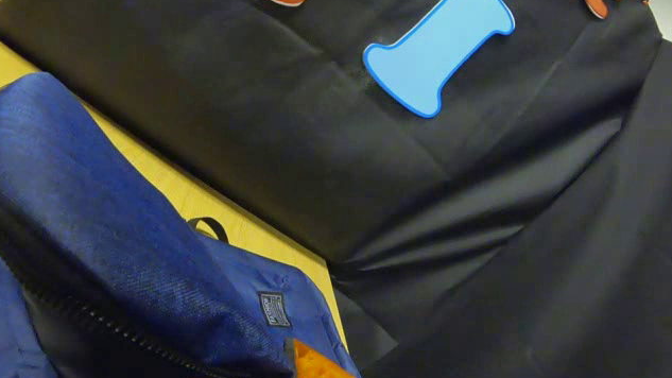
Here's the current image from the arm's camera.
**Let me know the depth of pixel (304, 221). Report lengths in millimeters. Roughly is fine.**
578

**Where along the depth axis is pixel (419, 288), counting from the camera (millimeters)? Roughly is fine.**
715

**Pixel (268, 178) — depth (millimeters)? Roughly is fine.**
524

